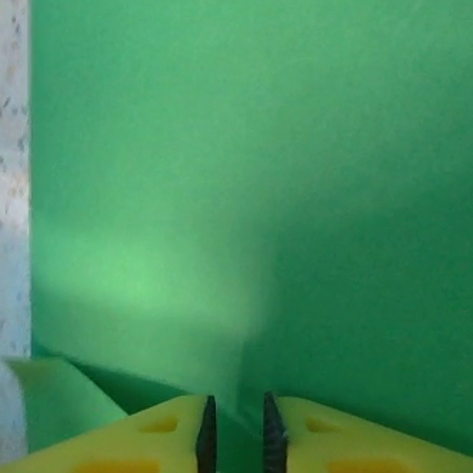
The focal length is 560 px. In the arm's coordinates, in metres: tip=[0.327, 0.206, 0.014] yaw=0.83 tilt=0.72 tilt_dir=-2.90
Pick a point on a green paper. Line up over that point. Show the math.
Green paper: pixel (330, 92)
Where the gripper would land: (262, 410)
Gap right in the picture ≈ 0.013 m
Gap up in the picture ≈ 0.054 m
Picture right, in the arm's axes = (cos(yaw), sin(yaw)) = (cos(0.83), sin(0.83)) = (0.675, 0.738)
Picture up, in the arm's axes = (-sin(yaw), cos(yaw)) = (-0.738, 0.675)
Move = gap right × picture right + gap up × picture up = 0.013 × (0.675, 0.738) + 0.054 × (-0.738, 0.675) = (-0.031, 0.046) m
Target = tip + move = (0.327, 0.206) + (-0.031, 0.046) = (0.296, 0.252) m
Length of the move = √((-0.031)² + 0.046²) = 0.055 m
Lined up already (within 0.02 m)? 0.055 ≥ 0.02, so no
